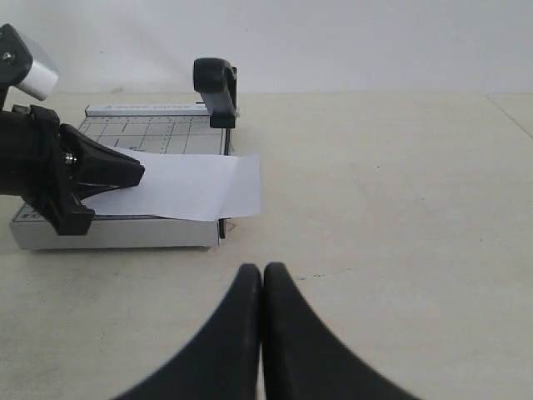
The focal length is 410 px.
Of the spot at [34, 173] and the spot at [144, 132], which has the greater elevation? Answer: the spot at [34, 173]
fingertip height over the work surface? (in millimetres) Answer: approx. 180 millimeters
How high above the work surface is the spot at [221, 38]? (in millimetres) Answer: approx. 85 millimeters
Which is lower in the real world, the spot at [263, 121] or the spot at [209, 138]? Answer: the spot at [263, 121]
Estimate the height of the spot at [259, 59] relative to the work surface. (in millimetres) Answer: approx. 53 millimeters
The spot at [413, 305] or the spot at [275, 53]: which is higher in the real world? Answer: the spot at [275, 53]
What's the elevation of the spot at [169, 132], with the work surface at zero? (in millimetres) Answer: approx. 36 millimeters
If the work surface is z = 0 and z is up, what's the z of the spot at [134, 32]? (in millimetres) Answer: approx. 93 millimeters
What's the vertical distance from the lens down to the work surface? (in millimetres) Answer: approx. 278 millimeters
